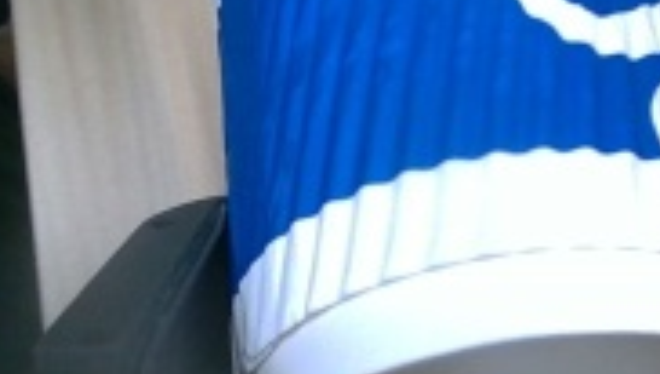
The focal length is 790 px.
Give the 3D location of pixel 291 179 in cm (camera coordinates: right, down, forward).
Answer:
(-0.3, -0.1, 6.6)

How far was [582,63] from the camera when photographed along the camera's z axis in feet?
0.208

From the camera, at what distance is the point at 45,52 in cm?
21.5

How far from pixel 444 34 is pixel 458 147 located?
0.036 ft

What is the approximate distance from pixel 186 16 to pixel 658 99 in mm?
164

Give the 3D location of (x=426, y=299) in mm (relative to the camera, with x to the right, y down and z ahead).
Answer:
(7, 8, 55)

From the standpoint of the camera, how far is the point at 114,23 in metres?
0.214

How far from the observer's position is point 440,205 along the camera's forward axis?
58 millimetres

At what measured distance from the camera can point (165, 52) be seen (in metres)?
0.208

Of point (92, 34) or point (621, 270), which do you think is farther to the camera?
point (92, 34)

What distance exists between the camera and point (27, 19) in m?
0.220

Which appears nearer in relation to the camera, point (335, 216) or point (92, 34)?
point (335, 216)

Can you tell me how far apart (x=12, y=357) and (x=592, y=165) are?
228mm

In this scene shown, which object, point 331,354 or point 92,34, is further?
point 92,34

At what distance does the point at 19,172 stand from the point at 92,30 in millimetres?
95

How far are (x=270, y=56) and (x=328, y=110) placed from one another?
0.036ft

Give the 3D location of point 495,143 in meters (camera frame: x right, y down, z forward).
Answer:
(0.013, -0.003, 0.059)

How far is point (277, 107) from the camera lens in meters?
0.071

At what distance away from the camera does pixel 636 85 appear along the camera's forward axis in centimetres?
6.4

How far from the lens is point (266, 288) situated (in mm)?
64

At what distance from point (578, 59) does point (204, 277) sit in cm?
4.0
